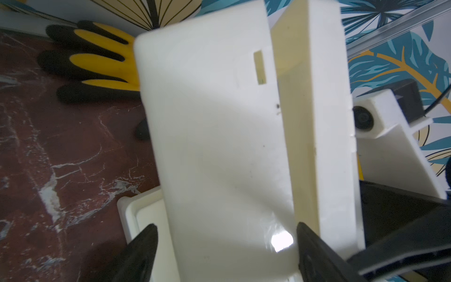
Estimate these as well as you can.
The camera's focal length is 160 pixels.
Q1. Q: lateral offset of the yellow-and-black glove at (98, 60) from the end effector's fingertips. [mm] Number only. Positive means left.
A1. +147

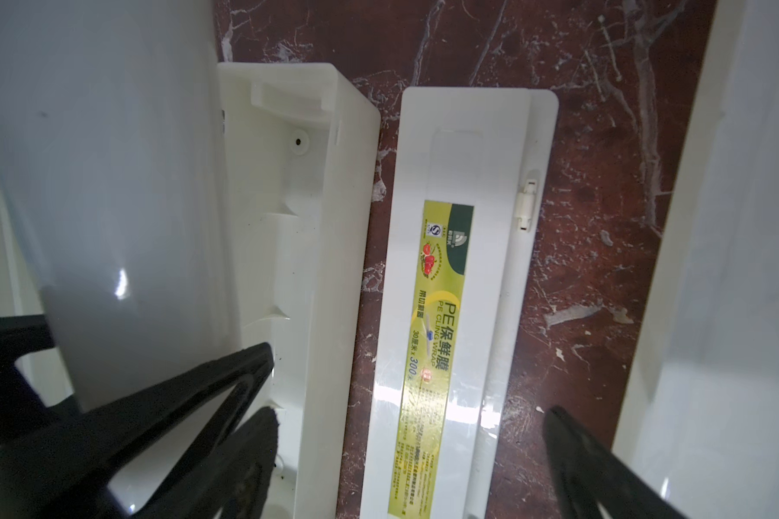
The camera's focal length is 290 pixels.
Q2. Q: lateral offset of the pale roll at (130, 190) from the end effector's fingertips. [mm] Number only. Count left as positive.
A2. +88

